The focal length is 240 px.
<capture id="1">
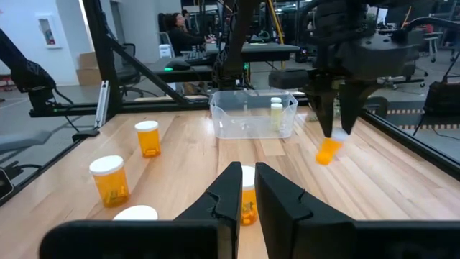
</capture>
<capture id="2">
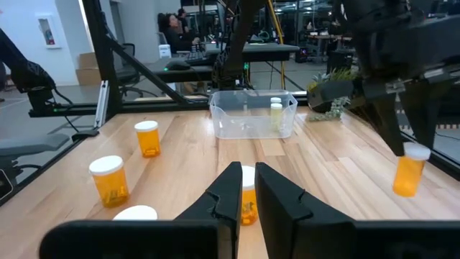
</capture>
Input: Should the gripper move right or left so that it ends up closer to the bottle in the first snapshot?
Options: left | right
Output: right
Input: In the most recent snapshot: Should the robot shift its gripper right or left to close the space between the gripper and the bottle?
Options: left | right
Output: right
